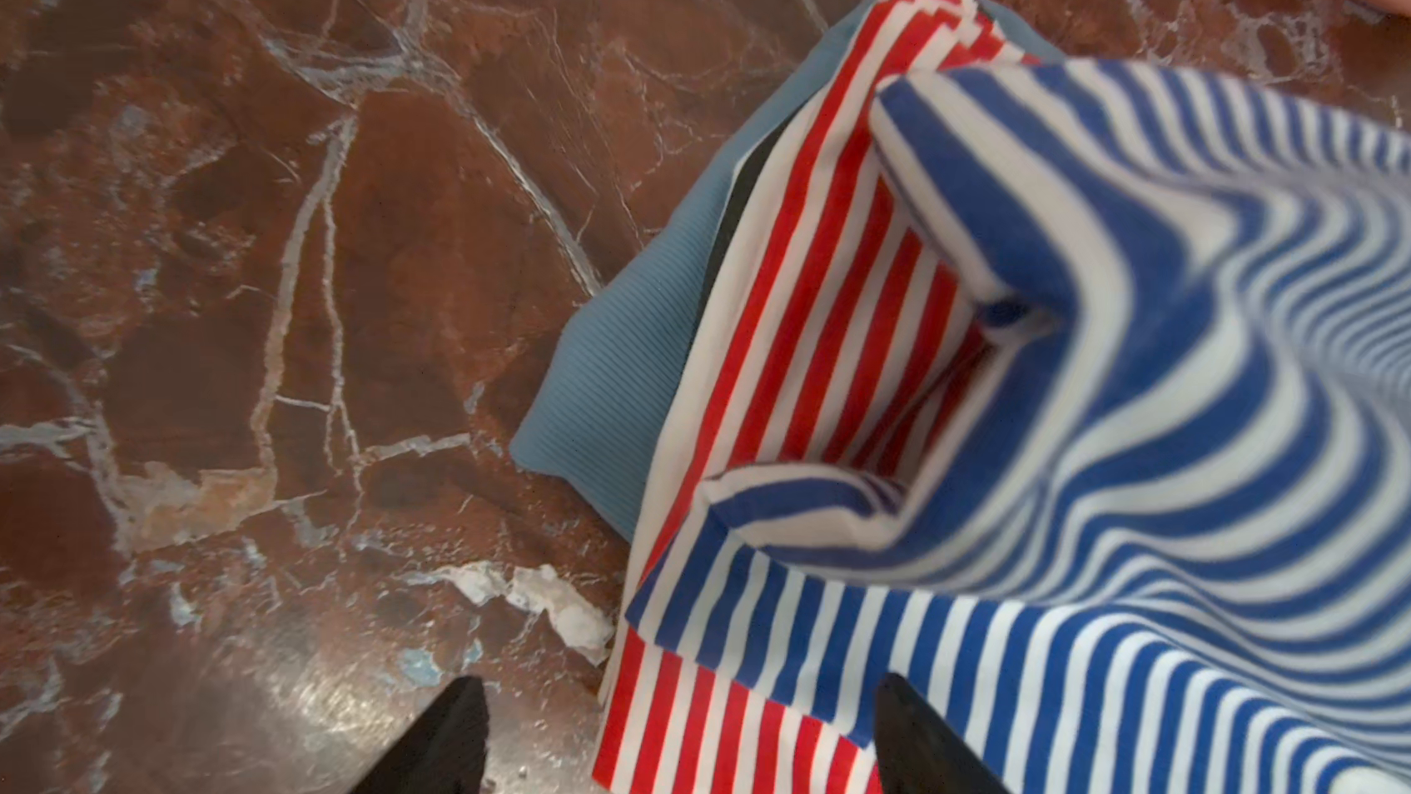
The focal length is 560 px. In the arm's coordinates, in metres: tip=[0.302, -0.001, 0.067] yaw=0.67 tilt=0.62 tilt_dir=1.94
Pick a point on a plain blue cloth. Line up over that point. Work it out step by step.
Plain blue cloth: pixel (592, 425)
Going straight down, the gripper lands at: (647, 648)
Gap right in the image ≈ -0.012 m
Gap up in the image ≈ 0.048 m
Image right, in the arm's axes = (cos(yaw), sin(yaw)) = (cos(0.67), sin(0.67)) = (0.784, 0.621)
Image up, in the arm's axes = (-sin(yaw), cos(yaw)) = (-0.621, 0.784)
Move = gap right × image right + gap up × image up = -0.012 × (0.784, 0.621) + 0.048 × (-0.621, 0.784) = (-0.039, 0.030) m
Goal = tip + move = (0.302, -0.001) + (-0.039, 0.030) = (0.263, 0.029) m
Distance to move = √((-0.039)² + 0.030²) = 0.049 m
Lined up to begin with (within 0.02 m)? 0.049 ≥ 0.02, so no
